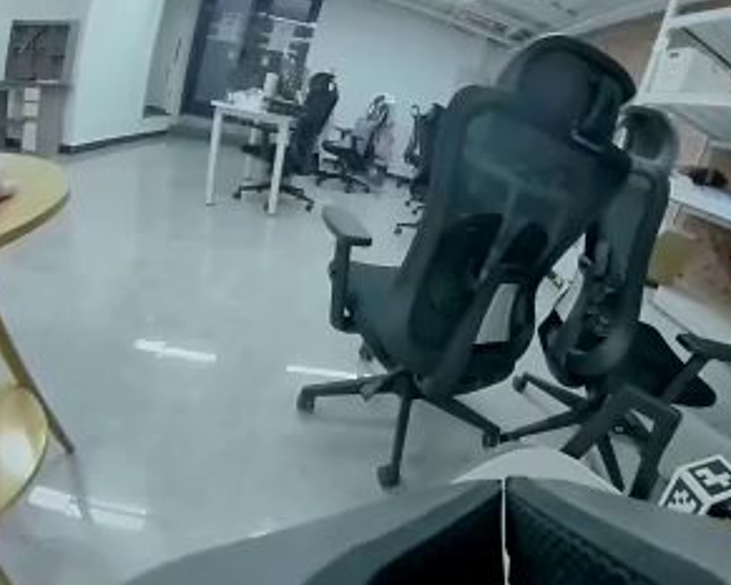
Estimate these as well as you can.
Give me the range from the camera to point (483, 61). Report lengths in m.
Roughly 4.395m
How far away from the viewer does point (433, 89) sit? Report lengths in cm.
Roughly 456.4cm
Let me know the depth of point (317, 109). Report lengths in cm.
Roughly 297.3cm
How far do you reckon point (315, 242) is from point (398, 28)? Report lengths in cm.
Roughly 352.1cm
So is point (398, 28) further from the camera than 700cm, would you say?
No
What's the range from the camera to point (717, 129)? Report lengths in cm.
Roughly 123.8cm
